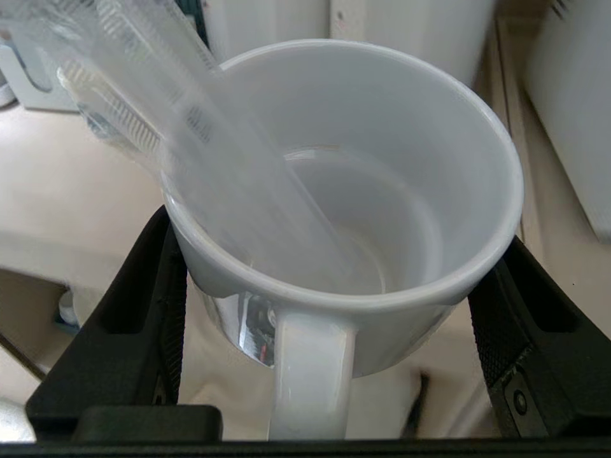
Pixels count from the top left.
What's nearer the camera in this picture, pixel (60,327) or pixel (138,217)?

pixel (138,217)

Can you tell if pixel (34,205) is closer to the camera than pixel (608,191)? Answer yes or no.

no

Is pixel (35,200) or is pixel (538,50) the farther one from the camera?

pixel (538,50)

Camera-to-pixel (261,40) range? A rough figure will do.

57cm

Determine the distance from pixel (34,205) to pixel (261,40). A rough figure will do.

37cm

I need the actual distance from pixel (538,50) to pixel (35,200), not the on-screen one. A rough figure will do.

69cm

